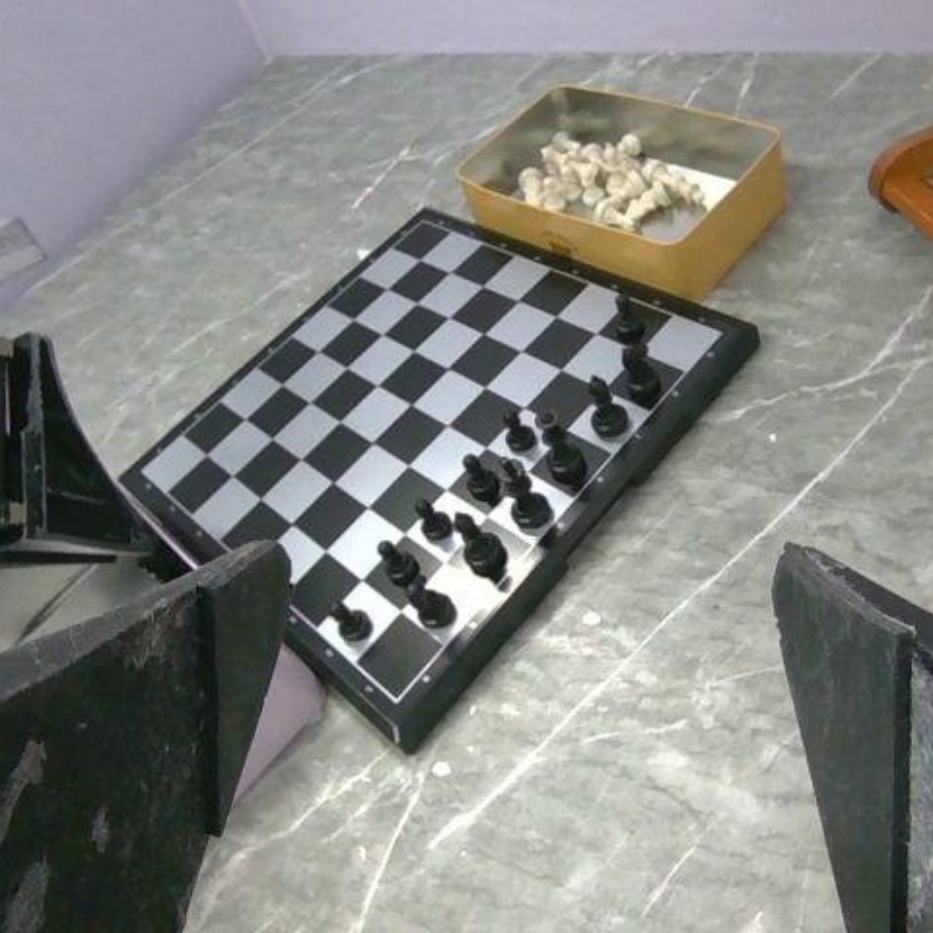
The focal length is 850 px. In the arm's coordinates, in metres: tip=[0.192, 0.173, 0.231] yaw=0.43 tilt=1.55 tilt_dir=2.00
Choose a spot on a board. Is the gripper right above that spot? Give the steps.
Board: pixel (364, 418)
Spot straight below the gripper: (700, 871)
Gap right in the picture ~ -0.168 m
Gap up in the picture ~ 0.251 m
Picture right, in the arm's axes = (cos(yaw), sin(yaw)) = (cos(0.43), sin(0.43)) = (0.909, 0.417)
Picture up, in the arm's axes = (-sin(yaw), cos(yaw)) = (-0.417, 0.909)
Move = gap right * picture right + gap up * picture up = -0.168 * (0.909, 0.417) + 0.251 * (-0.417, 0.909) = (-0.257, 0.158) m
Target = tip + move = (0.192, 0.173) + (-0.257, 0.158) = (-0.065, 0.331) m
Distance to move = sqrt((-0.257)**2 + 0.158**2) = 0.302 m
Lined up (within 0.02 m)? 0.302 >= 0.02, so no
